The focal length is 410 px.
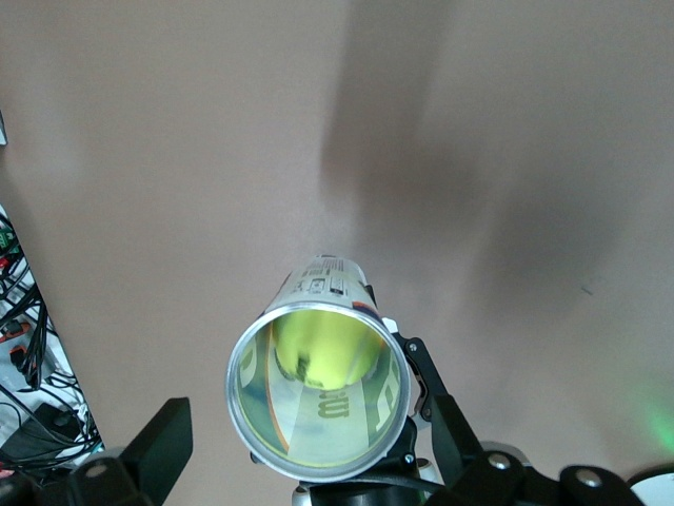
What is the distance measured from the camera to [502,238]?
43.9 centimetres

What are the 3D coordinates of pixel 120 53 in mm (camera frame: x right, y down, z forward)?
(-195, -180, 360)

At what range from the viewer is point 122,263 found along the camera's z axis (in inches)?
19.65

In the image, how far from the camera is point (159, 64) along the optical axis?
1.193ft

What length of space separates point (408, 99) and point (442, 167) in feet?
0.245

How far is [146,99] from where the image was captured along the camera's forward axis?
0.382 m

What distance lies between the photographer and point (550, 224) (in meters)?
0.425

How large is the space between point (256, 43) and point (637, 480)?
84.0 cm

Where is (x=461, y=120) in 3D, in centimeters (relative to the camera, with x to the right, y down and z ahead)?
(11.2, -12.3, 37.3)

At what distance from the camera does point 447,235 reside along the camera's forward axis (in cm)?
44.2

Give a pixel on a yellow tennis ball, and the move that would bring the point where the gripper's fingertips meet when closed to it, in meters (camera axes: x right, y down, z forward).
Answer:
(321, 347), offset (0.000, -0.002, 0.089)

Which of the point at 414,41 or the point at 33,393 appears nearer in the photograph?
the point at 414,41

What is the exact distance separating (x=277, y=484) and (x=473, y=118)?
754 mm

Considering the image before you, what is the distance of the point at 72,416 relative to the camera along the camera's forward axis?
0.720 metres

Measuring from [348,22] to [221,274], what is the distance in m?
0.310

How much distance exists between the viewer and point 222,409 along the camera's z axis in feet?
2.174

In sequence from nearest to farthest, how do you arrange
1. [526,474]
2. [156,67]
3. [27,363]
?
[526,474] < [156,67] < [27,363]

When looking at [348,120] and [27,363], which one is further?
[27,363]
